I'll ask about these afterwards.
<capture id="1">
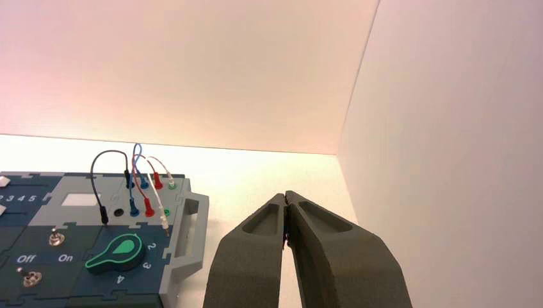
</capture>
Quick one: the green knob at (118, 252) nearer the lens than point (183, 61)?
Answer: Yes.
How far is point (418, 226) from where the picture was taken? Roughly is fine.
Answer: I'd say 37cm.
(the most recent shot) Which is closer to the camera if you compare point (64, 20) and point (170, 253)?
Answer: Point (170, 253), it seems.
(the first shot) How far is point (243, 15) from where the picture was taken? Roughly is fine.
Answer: The camera is 51cm from point (243, 15).
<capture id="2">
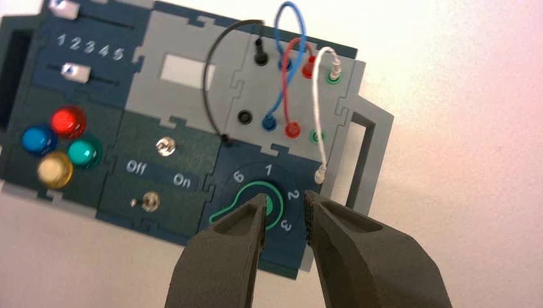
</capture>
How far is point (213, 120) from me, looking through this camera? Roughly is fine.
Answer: I'd say 25cm.
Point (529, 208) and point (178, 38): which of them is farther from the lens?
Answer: I'd go with point (529, 208).
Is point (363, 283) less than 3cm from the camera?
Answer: No.
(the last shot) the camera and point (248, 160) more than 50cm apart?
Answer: No.
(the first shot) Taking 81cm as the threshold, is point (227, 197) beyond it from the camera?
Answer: No.
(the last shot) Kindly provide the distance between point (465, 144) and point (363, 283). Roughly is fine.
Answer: Somewhere around 33cm.
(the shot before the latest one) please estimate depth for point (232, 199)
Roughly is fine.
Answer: Depth: 56cm.
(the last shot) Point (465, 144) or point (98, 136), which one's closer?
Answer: It looks like point (98, 136) is nearer.
